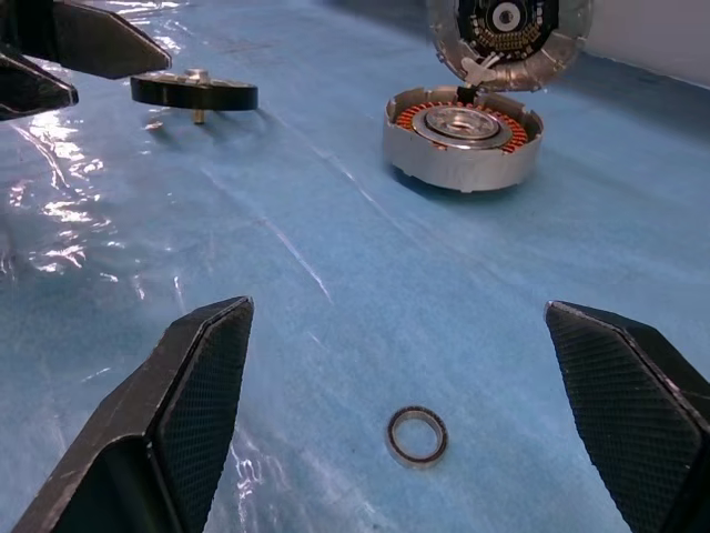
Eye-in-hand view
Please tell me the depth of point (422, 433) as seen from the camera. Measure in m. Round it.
I'd say 0.15 m.
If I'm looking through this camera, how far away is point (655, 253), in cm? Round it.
Approximately 23 cm.
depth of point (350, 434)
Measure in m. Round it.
The depth is 0.15 m.
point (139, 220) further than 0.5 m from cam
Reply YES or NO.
NO
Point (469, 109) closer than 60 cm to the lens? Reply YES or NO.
YES
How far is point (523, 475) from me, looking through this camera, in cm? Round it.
I'd estimate 14 cm.
